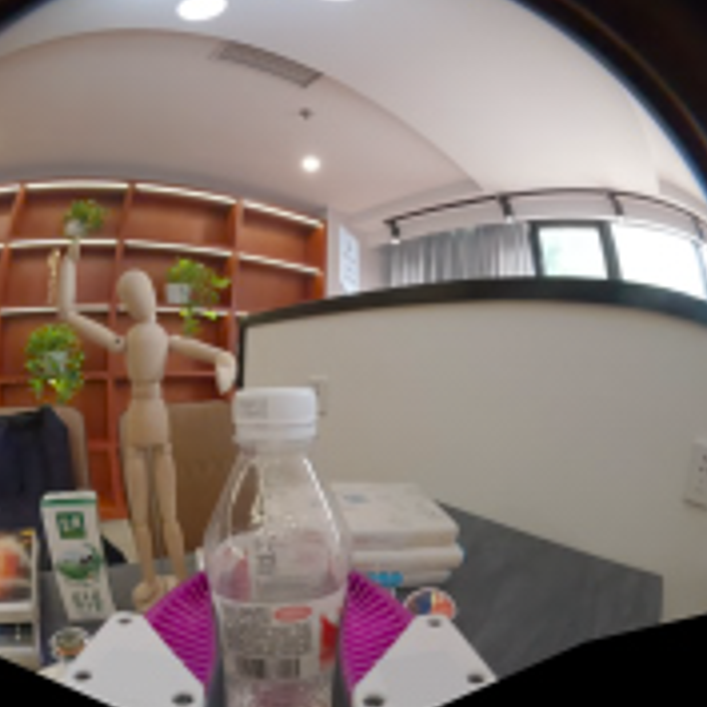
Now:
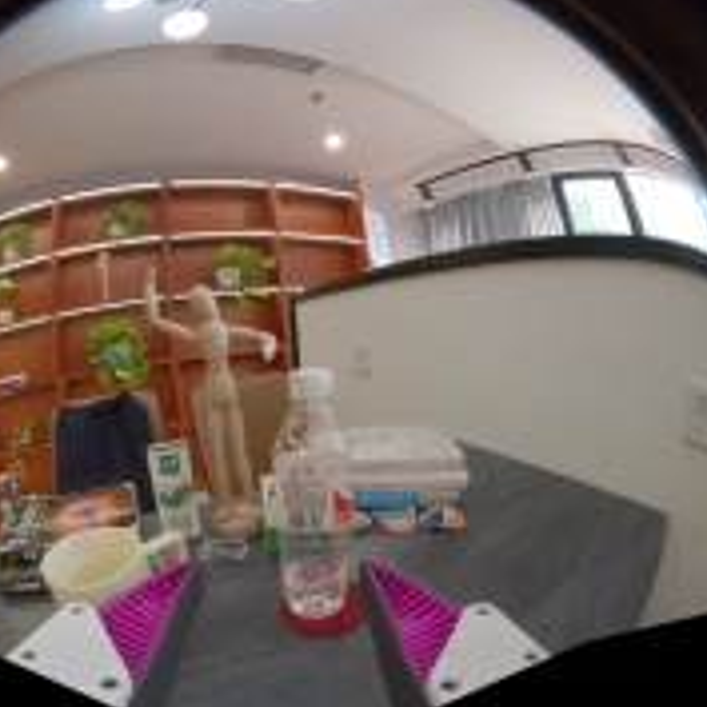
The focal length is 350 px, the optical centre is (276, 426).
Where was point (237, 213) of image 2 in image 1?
[197, 227]
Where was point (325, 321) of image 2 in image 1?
[278, 350]
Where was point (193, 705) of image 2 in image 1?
out of view
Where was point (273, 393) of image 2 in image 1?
[214, 430]
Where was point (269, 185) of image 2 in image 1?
[235, 202]
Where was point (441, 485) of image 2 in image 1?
[429, 564]
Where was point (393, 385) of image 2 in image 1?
[352, 428]
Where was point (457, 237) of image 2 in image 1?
[419, 276]
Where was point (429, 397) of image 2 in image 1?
[394, 445]
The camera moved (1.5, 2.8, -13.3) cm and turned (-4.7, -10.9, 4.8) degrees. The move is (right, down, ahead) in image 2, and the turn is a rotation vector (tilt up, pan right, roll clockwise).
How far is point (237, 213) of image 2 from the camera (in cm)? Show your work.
In image 1: (197, 227)
Lens distortion: too large to triangulate
Depth by eye ≈ 226.5 cm
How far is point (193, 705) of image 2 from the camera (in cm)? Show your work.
In image 1: out of view, so can't triangulate
Depth by eye ≈ 19.7 cm
